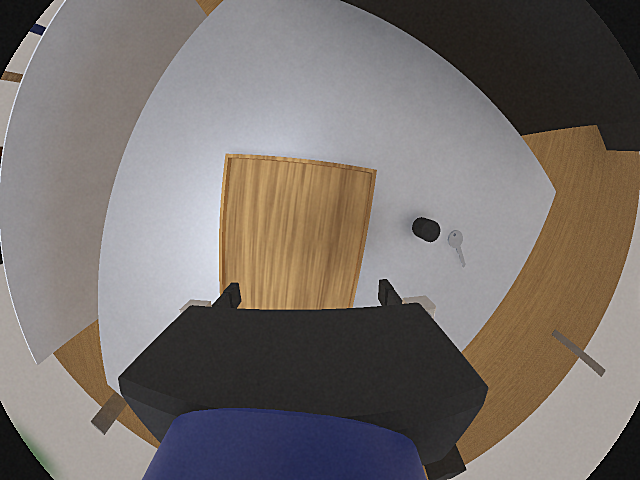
> What depth would a depth sensor at the camera report for the key located at <456, 244>?
24.3 cm
> Give me the depth of the spot at <88, 335>.
118.3 cm
> What's the z-distance of the spot at <458, 47> from the camera?
27.3 cm
> Tell me the distance from the viewpoint to the tray located at <293, 231>.
24.1 cm
> How far away does the cap located at <426, 229> sit from the point where this was shot?
21.5 cm
> Do you think the spot at <264, 16> or the spot at <127, 90> is closer to the camera?
The spot at <264, 16>
> How distant is the key located at <456, 244> from the cap located at <426, 229>?
6.8 cm
